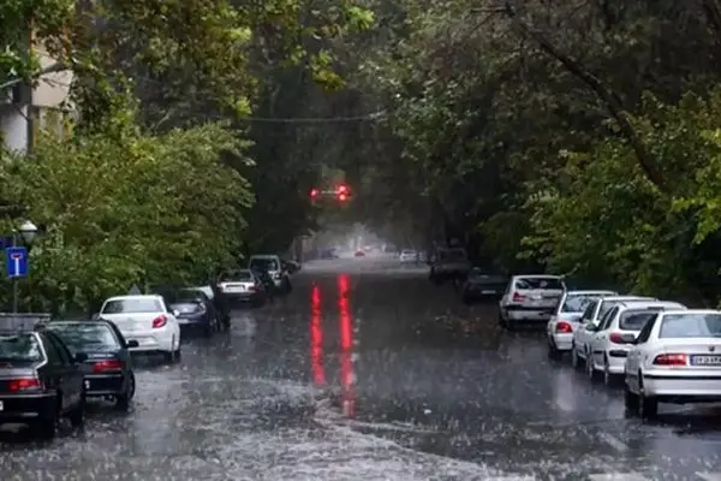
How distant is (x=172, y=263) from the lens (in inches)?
1842

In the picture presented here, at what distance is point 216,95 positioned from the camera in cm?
1684

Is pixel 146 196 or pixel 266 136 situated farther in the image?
pixel 266 136

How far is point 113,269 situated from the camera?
126ft

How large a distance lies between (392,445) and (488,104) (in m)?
27.3

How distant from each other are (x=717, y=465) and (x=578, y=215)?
23747 mm

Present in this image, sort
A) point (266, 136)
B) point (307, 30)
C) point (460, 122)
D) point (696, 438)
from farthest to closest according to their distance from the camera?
point (266, 136) → point (460, 122) → point (696, 438) → point (307, 30)

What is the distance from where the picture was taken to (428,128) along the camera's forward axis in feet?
155

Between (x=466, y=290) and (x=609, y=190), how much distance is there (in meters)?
26.9

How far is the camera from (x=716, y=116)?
32.2 meters

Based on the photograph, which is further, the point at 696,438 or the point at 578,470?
the point at 696,438

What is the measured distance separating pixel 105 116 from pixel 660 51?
24.1 m

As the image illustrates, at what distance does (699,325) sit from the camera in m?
21.8

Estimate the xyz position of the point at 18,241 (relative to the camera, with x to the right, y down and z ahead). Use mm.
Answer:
(-7544, 13, 34156)

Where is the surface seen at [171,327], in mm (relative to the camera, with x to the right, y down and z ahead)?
(-4414, 2032, 36094)

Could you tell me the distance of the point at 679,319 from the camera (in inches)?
862

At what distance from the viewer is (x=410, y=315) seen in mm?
54844

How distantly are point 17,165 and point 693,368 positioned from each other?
16523 millimetres

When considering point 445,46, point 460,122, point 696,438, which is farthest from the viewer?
point 460,122

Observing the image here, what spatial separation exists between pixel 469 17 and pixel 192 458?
2035cm

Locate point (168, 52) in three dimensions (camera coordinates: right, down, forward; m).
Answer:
(-2.08, -2.04, 16.83)

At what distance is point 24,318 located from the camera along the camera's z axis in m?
27.3
